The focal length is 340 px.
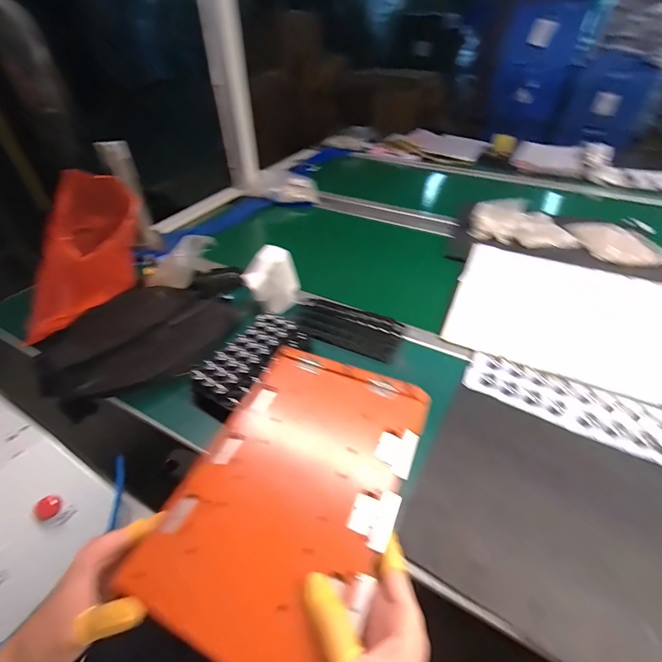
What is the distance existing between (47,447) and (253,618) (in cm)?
45.7

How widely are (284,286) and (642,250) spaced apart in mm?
847

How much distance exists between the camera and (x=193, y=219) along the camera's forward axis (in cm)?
102.9

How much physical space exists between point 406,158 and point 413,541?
1.423 m

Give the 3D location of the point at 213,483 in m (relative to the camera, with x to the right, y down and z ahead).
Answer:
(-0.099, 0.129, 0.292)

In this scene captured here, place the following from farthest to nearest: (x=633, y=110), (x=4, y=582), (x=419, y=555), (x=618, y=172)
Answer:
1. (x=633, y=110)
2. (x=618, y=172)
3. (x=4, y=582)
4. (x=419, y=555)

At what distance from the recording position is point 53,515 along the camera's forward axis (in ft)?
1.619

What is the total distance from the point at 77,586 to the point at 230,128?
1189mm

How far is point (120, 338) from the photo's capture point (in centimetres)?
59.5

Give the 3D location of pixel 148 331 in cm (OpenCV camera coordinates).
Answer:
(-32.3, 0.1, 60.9)

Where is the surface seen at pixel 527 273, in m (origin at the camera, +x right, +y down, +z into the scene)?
(0.442, -0.129, 0.773)

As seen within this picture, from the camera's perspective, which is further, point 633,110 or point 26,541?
point 633,110

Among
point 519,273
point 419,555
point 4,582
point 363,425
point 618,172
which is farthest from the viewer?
point 618,172

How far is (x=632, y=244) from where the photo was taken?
2.723 ft

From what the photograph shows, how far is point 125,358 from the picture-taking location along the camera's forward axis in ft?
1.928

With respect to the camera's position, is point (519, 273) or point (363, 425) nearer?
point (363, 425)

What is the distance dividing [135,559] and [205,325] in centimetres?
44.5

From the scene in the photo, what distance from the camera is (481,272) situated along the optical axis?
76.7 cm

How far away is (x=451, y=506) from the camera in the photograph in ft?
1.365

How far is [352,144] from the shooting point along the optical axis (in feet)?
4.656

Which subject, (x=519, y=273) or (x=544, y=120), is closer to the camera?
(x=519, y=273)

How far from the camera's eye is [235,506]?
27.6 cm

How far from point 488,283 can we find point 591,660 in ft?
1.970
